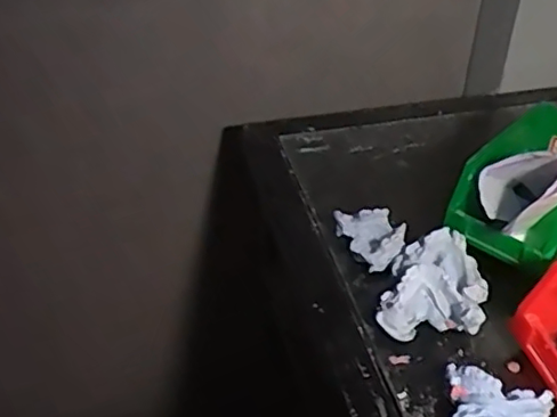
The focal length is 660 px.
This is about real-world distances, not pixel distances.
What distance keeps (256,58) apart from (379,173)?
0.718 ft

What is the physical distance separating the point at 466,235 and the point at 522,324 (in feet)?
0.342

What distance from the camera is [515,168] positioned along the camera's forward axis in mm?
555

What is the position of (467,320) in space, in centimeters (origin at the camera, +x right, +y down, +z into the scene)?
(14.4, 8.6, 50.2)

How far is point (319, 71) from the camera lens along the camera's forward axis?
863mm

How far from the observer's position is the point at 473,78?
91.1 centimetres

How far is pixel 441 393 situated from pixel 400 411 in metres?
0.035

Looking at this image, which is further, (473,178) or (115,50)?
(115,50)

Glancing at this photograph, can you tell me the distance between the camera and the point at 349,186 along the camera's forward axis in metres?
0.703

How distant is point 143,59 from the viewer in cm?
74.5

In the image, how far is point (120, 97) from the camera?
2.604ft

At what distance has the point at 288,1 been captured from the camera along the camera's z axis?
28.71 inches

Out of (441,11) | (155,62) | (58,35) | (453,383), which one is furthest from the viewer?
(441,11)

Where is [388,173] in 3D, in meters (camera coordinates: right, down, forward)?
(0.115, -0.036, 0.691)

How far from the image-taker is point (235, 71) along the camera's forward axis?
80.9 cm

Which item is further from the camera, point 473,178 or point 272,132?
point 272,132

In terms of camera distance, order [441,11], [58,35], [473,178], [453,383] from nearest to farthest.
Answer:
1. [453,383]
2. [473,178]
3. [58,35]
4. [441,11]

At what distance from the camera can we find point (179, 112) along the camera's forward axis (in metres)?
0.840

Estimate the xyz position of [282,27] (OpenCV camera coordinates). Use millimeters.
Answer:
(5, -210, 766)

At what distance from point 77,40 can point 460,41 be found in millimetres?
511

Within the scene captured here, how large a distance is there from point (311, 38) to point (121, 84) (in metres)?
0.235

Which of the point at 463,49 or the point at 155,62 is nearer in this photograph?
the point at 155,62

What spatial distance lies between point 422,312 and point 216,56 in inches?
15.81
